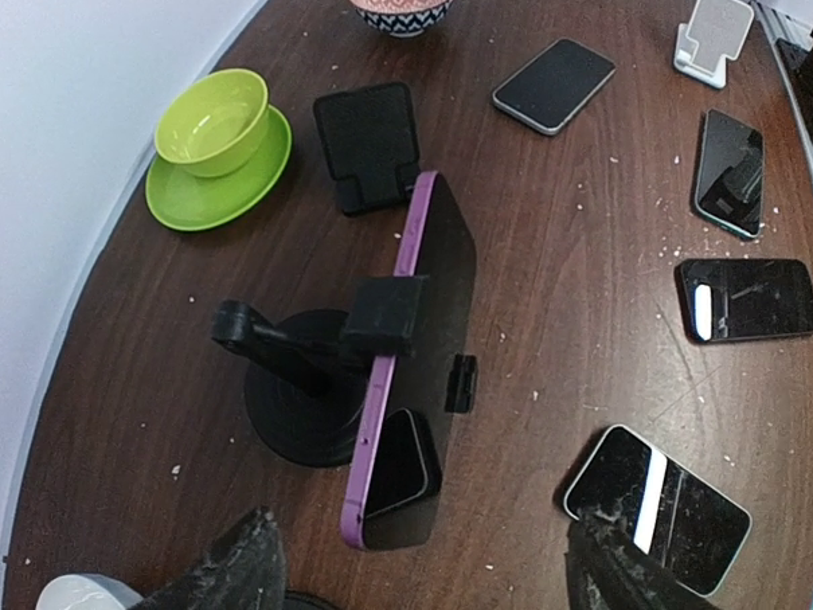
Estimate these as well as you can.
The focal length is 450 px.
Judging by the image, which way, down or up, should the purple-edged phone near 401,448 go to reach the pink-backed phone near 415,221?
up
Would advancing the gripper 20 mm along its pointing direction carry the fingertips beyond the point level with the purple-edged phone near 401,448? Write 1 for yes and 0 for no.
0
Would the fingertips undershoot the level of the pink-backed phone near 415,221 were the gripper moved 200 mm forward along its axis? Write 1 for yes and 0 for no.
0
